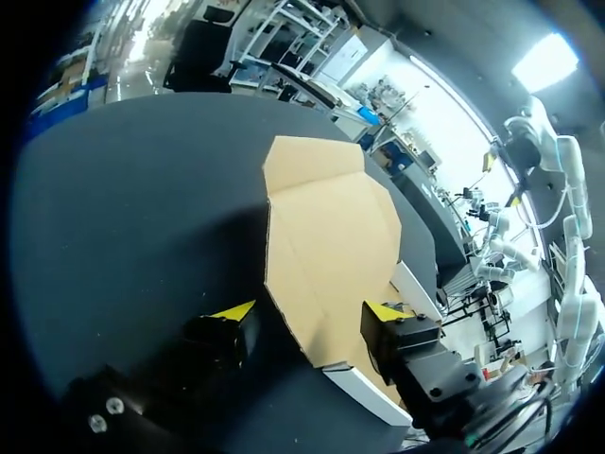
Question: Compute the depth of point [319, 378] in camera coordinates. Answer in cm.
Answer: About 15.3 cm.

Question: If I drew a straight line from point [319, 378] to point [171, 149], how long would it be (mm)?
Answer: About 313 mm.

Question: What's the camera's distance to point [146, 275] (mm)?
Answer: About 117 mm.

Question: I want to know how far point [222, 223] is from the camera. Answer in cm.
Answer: About 19.0 cm.

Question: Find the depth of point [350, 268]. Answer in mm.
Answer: About 164 mm.

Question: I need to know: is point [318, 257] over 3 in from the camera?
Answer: Yes.

